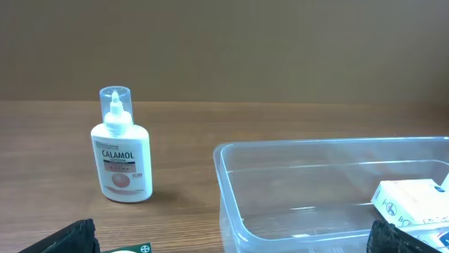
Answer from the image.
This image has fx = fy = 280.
Compared with the container at pixel <298, 185>, is the white Calamol bottle further right or left in the photo?
left

Looking from the white Calamol bottle in the image, is the container at pixel <298, 185> up or down?
down

